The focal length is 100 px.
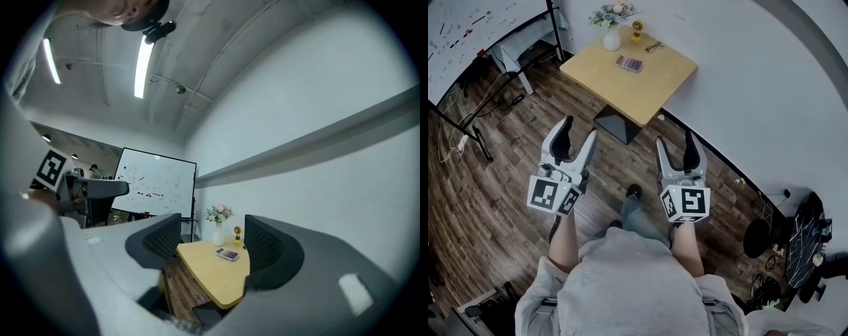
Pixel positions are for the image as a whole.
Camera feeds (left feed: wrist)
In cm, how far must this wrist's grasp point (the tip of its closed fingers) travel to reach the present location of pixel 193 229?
160.2

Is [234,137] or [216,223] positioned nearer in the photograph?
[216,223]

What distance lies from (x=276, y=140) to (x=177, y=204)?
1381 mm

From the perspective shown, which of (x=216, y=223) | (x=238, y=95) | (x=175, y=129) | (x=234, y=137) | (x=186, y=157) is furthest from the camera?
(x=175, y=129)

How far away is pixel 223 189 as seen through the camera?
1234mm

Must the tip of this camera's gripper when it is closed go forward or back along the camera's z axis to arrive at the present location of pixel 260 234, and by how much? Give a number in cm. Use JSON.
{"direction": "back", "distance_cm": 3.9}

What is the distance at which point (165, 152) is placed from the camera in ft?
8.58

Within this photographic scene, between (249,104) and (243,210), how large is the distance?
1.10m

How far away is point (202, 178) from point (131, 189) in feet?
3.56

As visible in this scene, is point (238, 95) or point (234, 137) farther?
point (238, 95)

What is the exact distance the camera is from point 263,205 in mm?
746

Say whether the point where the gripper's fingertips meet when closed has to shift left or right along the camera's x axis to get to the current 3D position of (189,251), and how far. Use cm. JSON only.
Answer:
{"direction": "left", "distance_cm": 14.9}

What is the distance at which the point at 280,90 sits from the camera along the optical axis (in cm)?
62.8

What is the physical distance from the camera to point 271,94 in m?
0.70

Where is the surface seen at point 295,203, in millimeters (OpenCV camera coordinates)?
(580, 261, 539)

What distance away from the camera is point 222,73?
4.290ft

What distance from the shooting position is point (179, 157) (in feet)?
9.13

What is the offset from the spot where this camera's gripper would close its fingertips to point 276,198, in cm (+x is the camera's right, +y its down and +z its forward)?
(51.2, 20.5, 56.4)

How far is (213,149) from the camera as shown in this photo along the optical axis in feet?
4.55

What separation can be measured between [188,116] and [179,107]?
1.074ft

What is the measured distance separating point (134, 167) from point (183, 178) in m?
0.72

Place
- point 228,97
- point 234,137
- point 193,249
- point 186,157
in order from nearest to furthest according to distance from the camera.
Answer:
point 193,249, point 234,137, point 228,97, point 186,157

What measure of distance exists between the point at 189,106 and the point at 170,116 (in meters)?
0.89

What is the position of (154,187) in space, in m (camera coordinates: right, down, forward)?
(-0.790, 0.304, 1.241)

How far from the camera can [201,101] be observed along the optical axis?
6.121 feet

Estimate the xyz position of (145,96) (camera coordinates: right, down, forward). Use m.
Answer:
(-1.687, -1.746, 1.938)

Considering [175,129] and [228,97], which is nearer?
[228,97]
